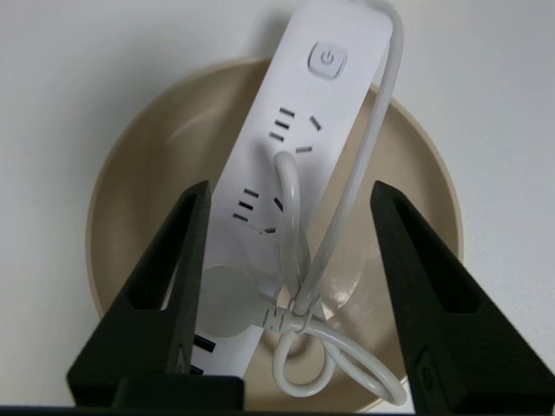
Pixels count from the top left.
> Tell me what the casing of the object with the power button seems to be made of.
The casing seems to be made of hard white plastic.
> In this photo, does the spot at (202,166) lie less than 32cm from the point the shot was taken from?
yes
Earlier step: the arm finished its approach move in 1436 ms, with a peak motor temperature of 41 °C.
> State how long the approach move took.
The approach move took 1436 ms.
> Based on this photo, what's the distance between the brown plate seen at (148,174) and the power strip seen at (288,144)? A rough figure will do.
10cm
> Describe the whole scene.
A white power strip with its cord bundled up rests across a round, tan dish on a pale surface. Two black gripper fingers reach in from the bottom, one on either side of it.
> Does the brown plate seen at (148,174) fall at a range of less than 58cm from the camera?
yes
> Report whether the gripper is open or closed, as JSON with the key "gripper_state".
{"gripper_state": "open"}
